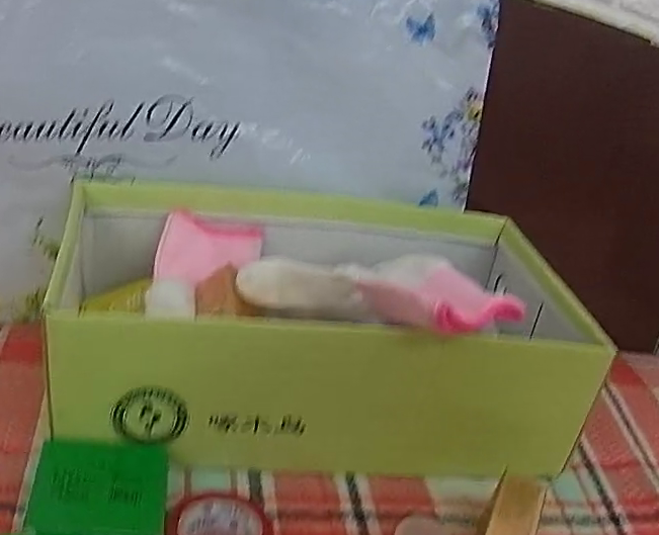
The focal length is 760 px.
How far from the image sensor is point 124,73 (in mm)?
417

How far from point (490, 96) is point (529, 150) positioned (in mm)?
48

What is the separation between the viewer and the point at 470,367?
1.144 ft

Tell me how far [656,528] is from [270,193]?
0.300 m

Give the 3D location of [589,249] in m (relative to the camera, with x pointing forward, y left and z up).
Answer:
(0.538, -0.193, 0.020)

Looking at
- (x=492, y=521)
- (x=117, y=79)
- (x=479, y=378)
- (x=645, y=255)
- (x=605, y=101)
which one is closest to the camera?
(x=492, y=521)

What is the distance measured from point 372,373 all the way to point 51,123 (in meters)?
0.237

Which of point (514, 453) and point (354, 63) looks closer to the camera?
point (514, 453)

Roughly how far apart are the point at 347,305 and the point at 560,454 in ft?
0.485

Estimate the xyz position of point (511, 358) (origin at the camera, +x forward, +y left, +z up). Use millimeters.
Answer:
(351, -87, -40)

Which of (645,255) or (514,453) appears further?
(645,255)

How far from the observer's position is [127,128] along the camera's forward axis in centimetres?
43.0

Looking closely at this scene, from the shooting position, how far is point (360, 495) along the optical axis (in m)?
0.360

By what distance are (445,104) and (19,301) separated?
30.1 cm

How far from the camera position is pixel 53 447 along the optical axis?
0.320 meters

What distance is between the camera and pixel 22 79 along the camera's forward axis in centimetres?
40.2

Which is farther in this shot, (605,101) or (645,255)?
(645,255)

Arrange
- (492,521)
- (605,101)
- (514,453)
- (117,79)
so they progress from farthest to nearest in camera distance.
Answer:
(605,101) → (117,79) → (514,453) → (492,521)

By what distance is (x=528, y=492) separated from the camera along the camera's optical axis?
1.137 ft

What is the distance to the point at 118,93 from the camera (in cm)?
42.0

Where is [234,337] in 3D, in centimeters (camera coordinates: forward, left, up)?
(31.9, 4.1, -3.0)

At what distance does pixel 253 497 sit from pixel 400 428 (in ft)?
0.259

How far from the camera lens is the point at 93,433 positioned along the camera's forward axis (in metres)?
0.330
